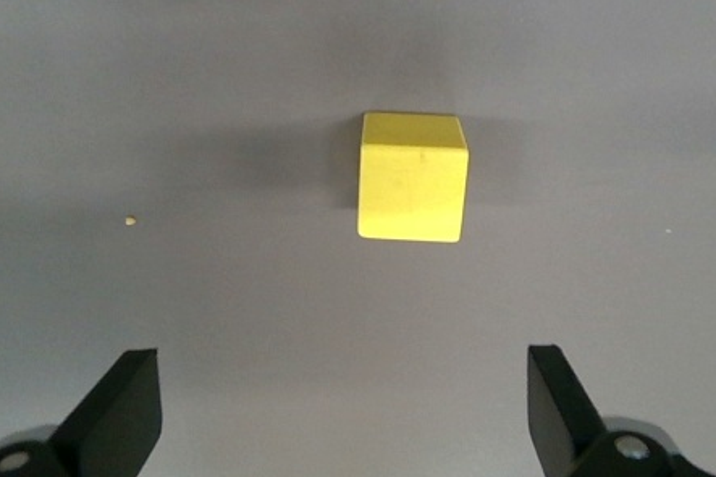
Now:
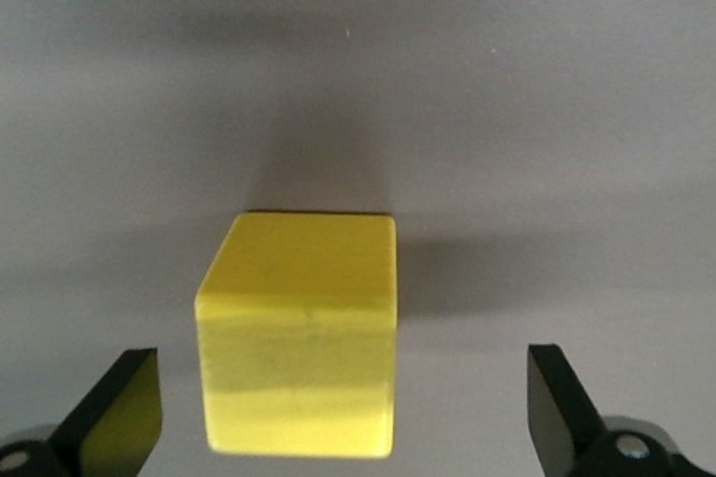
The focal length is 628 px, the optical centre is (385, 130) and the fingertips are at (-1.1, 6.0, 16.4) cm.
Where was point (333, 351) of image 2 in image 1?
[433, 177]
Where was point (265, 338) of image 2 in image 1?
[397, 169]
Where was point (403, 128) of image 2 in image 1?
[467, 63]
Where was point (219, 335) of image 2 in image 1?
[372, 167]
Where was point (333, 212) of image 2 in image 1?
[421, 113]
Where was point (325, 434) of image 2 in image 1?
[425, 226]
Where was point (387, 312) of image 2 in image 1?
[464, 155]
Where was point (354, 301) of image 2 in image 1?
[447, 148]
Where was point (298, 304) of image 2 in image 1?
[417, 150]
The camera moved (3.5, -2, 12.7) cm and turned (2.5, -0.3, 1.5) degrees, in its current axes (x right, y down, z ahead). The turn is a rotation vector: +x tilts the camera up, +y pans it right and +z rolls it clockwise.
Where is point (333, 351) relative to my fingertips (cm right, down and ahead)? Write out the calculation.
Same point in image 1: (433, 177)
Lens distortion: small
Without the rotation = (433, 177) rotated by (-2.5, 0.3, -1.5) degrees = (438, 203)
Parallax in y = 203 - 351 = -148 px
Pixels from centre = 203 - 130 = 73 px
Depth = (focal length × move down - pixels from centre × move ahead) / parallax = (628 × (-2) - 73 × 12.7) / (-148) = (-1256 - 927.1) / (-148) = -2183.1 / (-148) = 14.8 cm
Right of the camera = (x - centre x) × depth / focal length = (333 - 385) × 14.8 / 628 = -1.2 cm
Down from the camera = (y - centre y) × depth / focal length = (351 - 130) × 14.8 / 628 = 5.2 cm
From the fingertips = (right, down, depth) - fingertips = (-1.2, 5.2, 14.8) - (-1.1, 6.0, 16.4) = (-0.1, -0.8, -1.6) cm
Would closing now pinch that exact spot? yes
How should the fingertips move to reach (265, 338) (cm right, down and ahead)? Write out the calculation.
Same point in image 1: (397, 169)
Lens distortion: small
Without the rotation = (397, 169) rotated by (-2.5, 0.3, -1.5) degrees = (402, 196)
Parallax in y = 196 - 338 = -142 px
Pixels from centre = 196 - 130 = 66 px
Depth = (focal length × move down - pixels from centre × move ahead) / parallax = (628 × (-2) - 66 × 12.7) / (-142) = (-1256 - 838.2) / (-142) = -2094.2 / (-142) = 14.7 cm
Right of the camera = (x - centre x) × depth / focal length = (265 - 385) × 14.7 / 628 = -2.8 cm
Down from the camera = (y - centre y) × depth / focal length = (338 - 130) × 14.7 / 628 = 4.9 cm
From the fingertips = (right, down, depth) - fingertips = (-2.8, 4.9, 14.7) - (-1.1, 6.0, 16.4) = (-1.7, -1.1, -1.7) cm
Would closing now pinch that exact spot? maybe
